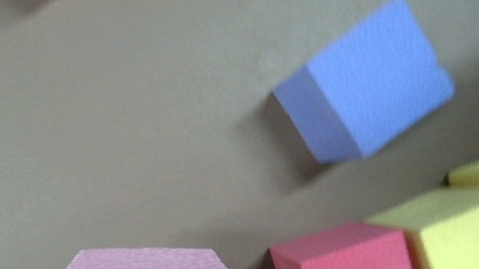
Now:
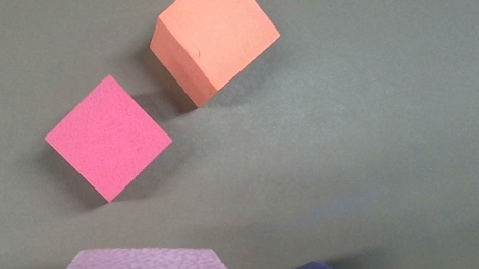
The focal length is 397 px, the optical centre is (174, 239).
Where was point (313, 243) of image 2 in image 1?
[337, 13]
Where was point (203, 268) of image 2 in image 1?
moved
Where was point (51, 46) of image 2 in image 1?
out of view
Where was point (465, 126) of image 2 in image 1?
out of view
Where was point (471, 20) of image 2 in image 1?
out of view
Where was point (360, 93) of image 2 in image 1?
out of view
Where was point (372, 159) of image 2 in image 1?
out of view
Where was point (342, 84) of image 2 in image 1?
out of view
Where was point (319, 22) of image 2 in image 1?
out of view
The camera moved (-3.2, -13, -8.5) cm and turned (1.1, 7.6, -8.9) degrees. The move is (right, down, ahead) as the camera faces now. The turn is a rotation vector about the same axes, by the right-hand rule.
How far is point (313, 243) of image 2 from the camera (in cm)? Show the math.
Same point in image 1: (337, 13)
Lens distortion: small
With the camera's turn undone = (337, 13) rotated by (-1.1, -7.6, 8.9) degrees = (307, 56)
Parallax in y = 56 − 243 = -187 px
Pixels from centre = 56 − 239 = -183 px
Depth = (focal length × move down − pixels from centre × move ahead) ÷ parallax = (397 × (-13) − (-183) × (-8.5)) ÷ (-187) = (-5161 − 1555.5) ÷ (-187) = -6716.5 ÷ (-187) = 35.9 cm
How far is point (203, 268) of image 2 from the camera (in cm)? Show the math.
Same point in image 1: it moved, so can't triangulate
Depth by eye ≈ 14.9 cm
